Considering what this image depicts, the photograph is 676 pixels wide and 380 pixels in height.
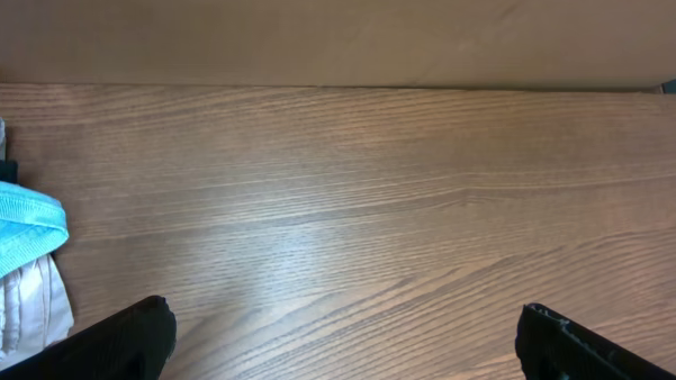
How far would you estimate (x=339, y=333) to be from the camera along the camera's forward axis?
0.404 m

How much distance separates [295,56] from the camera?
1.262ft

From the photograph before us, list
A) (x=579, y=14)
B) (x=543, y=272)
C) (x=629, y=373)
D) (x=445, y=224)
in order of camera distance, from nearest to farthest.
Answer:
(x=629, y=373), (x=579, y=14), (x=445, y=224), (x=543, y=272)

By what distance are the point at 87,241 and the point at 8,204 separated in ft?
0.314

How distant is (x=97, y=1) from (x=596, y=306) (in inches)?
27.38

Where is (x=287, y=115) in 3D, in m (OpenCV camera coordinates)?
(-0.062, -0.092, 0.449)

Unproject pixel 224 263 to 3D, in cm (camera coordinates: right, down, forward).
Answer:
(-11.8, 7.7, 38.4)

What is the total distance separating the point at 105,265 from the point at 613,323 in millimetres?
676

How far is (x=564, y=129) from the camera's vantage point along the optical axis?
1.985 feet

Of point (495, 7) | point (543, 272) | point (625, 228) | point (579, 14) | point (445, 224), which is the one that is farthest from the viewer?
point (625, 228)

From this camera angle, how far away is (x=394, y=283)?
0.440 metres

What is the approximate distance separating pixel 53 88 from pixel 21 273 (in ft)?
0.612

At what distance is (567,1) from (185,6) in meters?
0.355

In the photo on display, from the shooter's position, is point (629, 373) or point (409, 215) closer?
point (629, 373)

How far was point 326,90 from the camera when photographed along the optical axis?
18.68 inches

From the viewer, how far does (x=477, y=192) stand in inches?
20.19

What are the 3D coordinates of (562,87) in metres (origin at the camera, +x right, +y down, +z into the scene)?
(0.390, -0.178, 0.619)

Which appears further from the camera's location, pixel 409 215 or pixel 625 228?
pixel 625 228

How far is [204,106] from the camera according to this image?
1.370 ft

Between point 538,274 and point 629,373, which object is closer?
point 629,373

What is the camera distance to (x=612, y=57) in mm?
520

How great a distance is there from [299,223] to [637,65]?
58.9 cm

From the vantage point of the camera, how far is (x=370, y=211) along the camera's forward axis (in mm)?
453
